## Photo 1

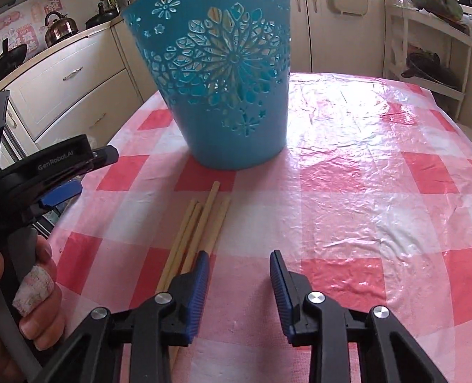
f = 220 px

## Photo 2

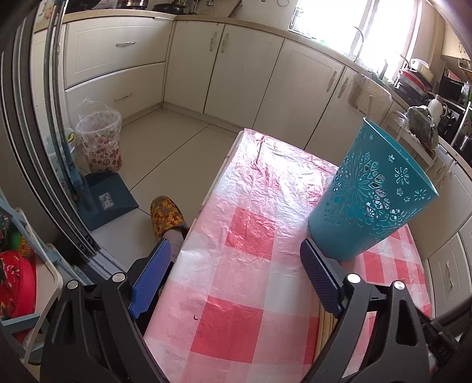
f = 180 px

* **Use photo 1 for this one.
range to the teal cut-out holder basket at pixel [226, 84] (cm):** 13.1
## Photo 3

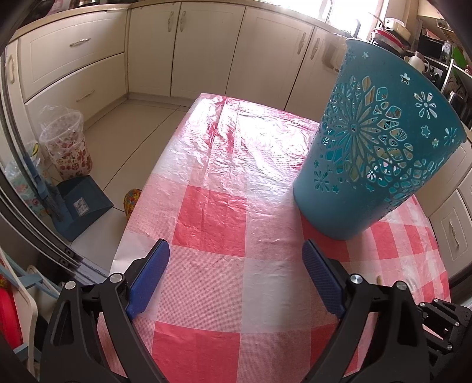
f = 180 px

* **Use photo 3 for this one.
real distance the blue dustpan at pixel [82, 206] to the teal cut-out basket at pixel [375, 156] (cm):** 80.3
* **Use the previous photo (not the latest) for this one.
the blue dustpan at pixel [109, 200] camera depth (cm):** 62.1
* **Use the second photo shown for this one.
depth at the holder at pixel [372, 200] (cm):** 14.0
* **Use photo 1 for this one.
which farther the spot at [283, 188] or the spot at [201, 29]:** spot at [283, 188]
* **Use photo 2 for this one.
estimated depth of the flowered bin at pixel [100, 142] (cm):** 56.1
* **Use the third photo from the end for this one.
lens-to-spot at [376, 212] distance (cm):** 13.7
